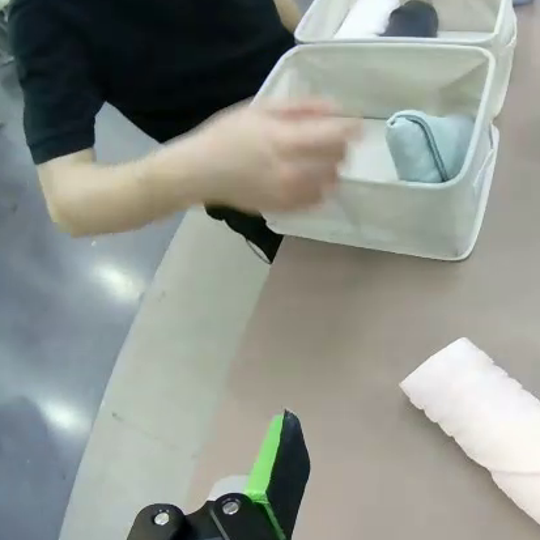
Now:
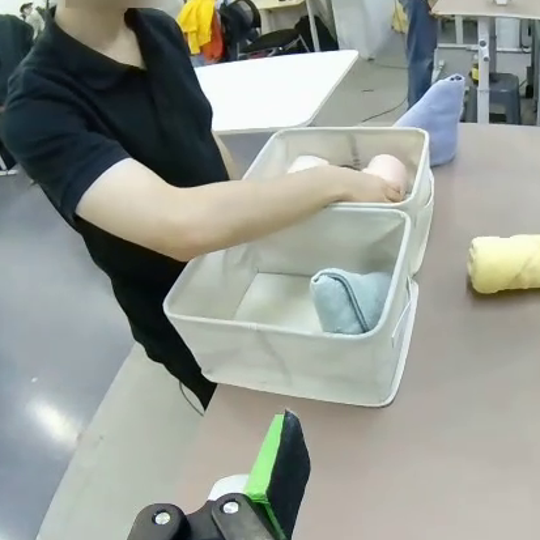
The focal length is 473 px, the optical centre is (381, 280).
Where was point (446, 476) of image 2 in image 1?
[524, 341]
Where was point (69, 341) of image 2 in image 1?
hidden
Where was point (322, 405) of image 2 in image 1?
[394, 258]
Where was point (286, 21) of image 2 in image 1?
out of view
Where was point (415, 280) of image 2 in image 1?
[495, 124]
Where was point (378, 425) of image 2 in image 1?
[454, 281]
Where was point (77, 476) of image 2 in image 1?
[140, 335]
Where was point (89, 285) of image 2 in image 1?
[145, 142]
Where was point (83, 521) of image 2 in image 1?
[146, 379]
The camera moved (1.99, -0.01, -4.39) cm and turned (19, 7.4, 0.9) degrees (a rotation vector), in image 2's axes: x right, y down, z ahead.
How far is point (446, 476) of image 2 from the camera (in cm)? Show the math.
In image 1: (524, 341)
Lens distortion: too large to triangulate
Depth ≈ 50.5 cm
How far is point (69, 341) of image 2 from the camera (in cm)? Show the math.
In image 1: hidden, so can't triangulate
Depth ≈ 187.7 cm
